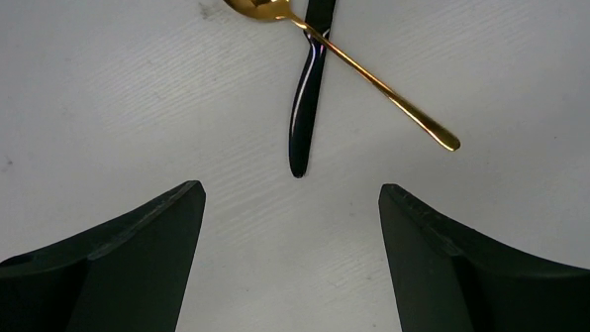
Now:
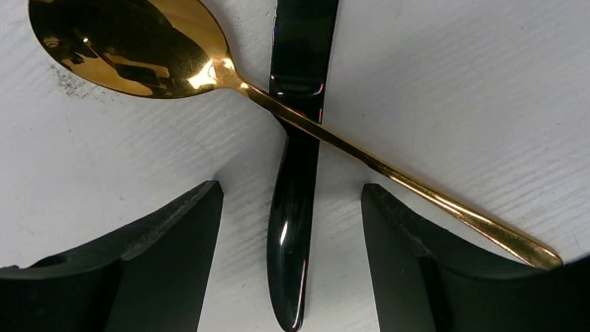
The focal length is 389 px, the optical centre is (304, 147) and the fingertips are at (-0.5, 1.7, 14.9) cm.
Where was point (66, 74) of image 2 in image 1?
[207, 4]
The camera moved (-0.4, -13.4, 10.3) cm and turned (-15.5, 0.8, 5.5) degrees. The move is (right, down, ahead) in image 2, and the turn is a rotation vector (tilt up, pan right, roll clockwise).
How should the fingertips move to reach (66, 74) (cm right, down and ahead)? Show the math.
In image 1: (207, 4)
Lens distortion: small
Corrected for the turn = (207, 4) rotated by (15.5, -0.8, -5.5) degrees = (165, -120)
Parallax in y = -120 - 74 = -194 px
Pixels from centre = -120 - 147 = -267 px
Depth = (focal length * move down - pixels from centre * move ahead) / parallax = (389 * (-13.4) - (-267) * 10.3) / (-194) = (-5212.6 - (-2750.1)) / (-194) = -2462.5 / (-194) = 12.7 cm
Right of the camera = (x - centre x) * depth / focal length = (66 - 304) * 12.7 / 389 = -7.8 cm
Down from the camera = (y - centre y) * depth / focal length = (74 - 147) * 12.7 / 389 = -2.4 cm
Offset = (right, down, depth) - fingertips = (-7.8, -2.4, 12.7) - (-0.5, 1.7, 14.9) = (-7.3, -4.1, -2.2) cm
Would closing now pinch that exact spot? no
